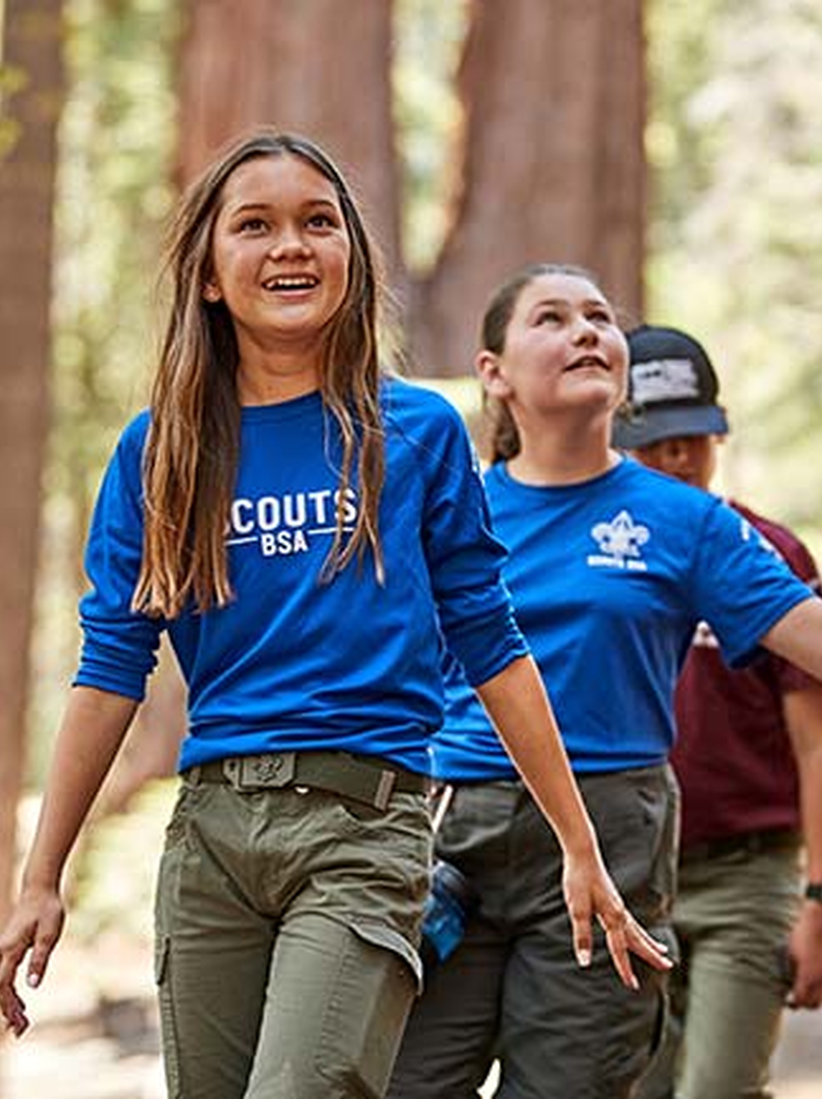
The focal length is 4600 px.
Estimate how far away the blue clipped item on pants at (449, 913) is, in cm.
878.9
